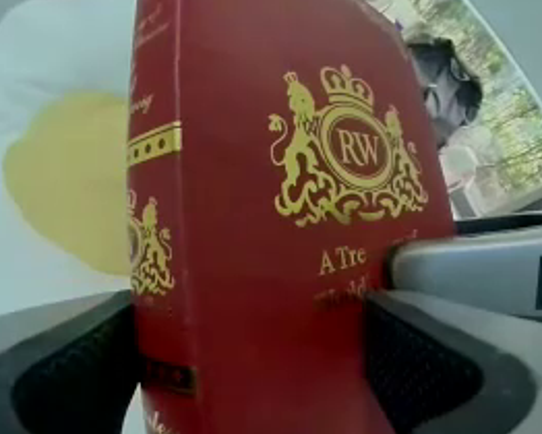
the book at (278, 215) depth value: 0.102 meters.
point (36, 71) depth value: 0.426 meters.
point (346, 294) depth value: 0.117 meters.
